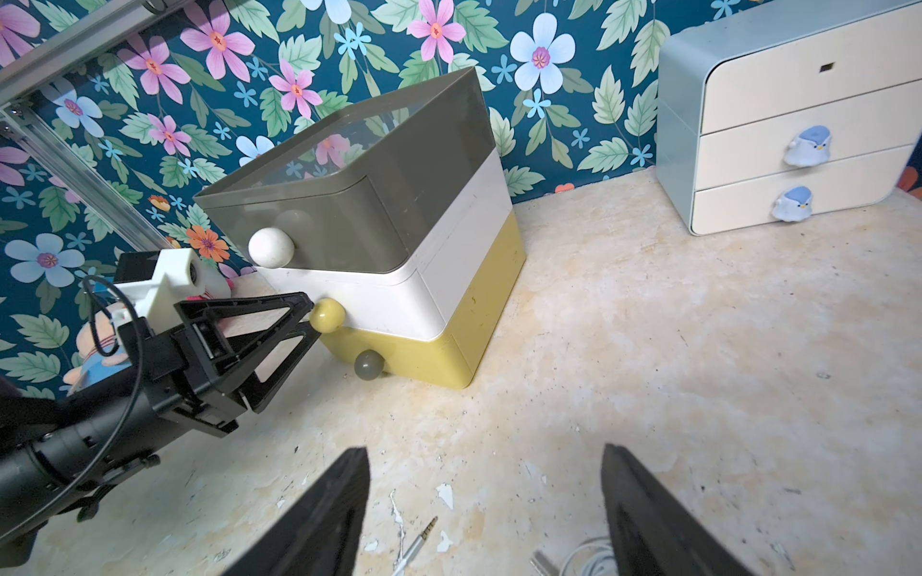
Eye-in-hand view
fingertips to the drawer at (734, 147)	35.9 cm
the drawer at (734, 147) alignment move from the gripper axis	right by 23.9 cm / up by 5.7 cm
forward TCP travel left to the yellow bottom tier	16.3 cm
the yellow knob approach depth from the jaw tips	17.2 cm
